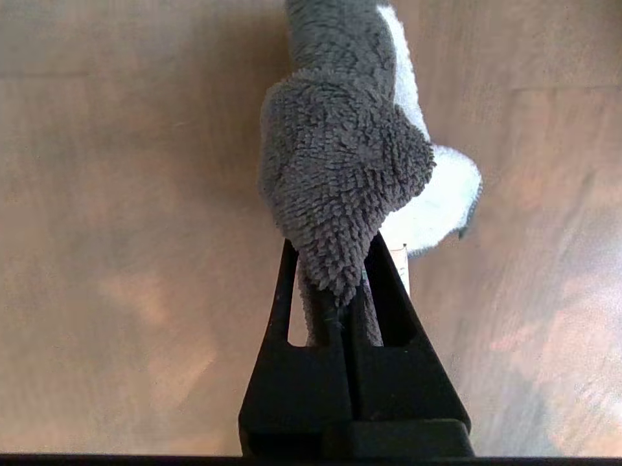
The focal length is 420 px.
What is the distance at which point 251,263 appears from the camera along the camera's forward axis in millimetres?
254

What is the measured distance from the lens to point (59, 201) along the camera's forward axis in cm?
19.1

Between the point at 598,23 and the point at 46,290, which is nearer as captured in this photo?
the point at 46,290

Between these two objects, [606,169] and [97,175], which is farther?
[606,169]

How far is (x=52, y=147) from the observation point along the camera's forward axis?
181 mm

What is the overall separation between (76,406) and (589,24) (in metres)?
0.408

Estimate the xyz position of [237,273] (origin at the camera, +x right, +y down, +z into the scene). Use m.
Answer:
(-0.045, 0.025, 0.253)

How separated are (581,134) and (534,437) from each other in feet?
1.320

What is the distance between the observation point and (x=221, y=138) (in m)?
0.212

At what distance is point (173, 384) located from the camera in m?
0.263

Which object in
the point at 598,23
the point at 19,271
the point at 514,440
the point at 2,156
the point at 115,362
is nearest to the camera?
the point at 2,156

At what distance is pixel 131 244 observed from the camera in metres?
0.215

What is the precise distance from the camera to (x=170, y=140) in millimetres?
202

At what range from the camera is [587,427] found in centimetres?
61.4

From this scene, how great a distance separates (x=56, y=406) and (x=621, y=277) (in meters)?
0.550

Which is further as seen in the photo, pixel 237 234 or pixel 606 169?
pixel 606 169

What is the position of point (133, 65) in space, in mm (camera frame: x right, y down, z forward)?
(-78, -73, 182)

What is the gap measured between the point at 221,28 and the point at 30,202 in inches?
4.60

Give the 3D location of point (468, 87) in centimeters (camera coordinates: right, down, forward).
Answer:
(9.7, -9.0, 26.8)

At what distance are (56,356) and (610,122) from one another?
0.434 metres

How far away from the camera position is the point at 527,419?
51.6 cm

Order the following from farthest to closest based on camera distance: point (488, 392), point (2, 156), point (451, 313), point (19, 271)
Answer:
point (488, 392)
point (451, 313)
point (19, 271)
point (2, 156)

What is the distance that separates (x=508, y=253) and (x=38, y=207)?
0.347 m
